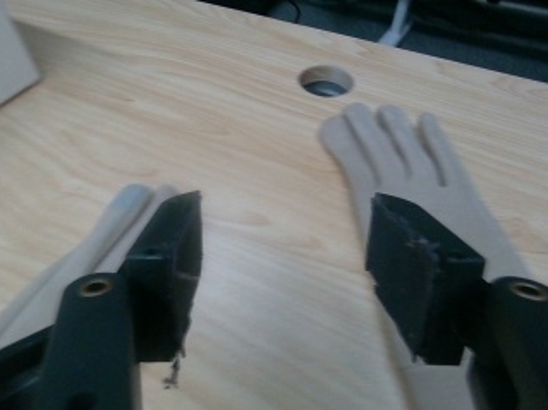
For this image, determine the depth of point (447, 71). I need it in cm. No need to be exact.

36

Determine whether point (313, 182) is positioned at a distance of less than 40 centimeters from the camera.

Yes.

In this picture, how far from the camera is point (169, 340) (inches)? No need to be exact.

3

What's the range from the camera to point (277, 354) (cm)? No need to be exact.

19

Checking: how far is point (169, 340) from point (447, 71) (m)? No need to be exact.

0.37

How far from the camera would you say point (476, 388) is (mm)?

69

